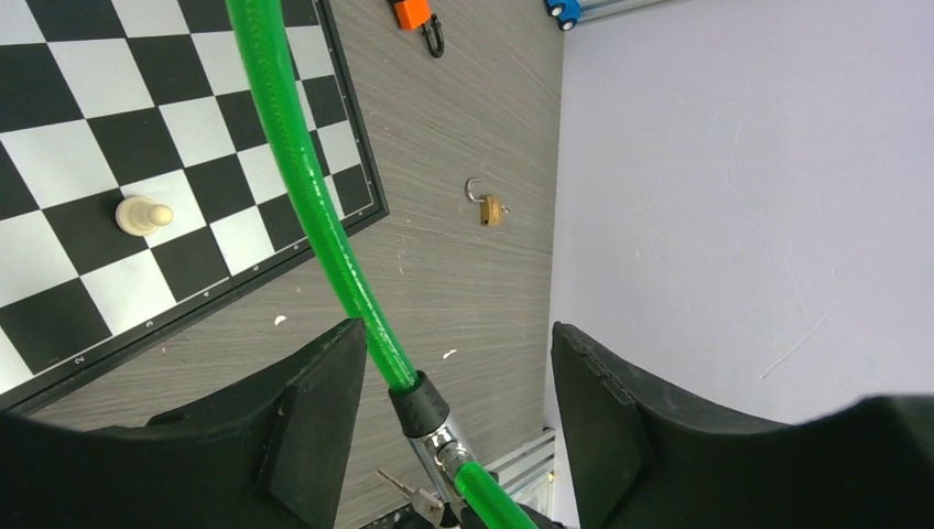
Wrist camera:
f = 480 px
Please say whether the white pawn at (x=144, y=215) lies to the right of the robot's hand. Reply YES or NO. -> NO.
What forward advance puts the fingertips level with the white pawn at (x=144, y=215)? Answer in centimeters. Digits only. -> 9.6
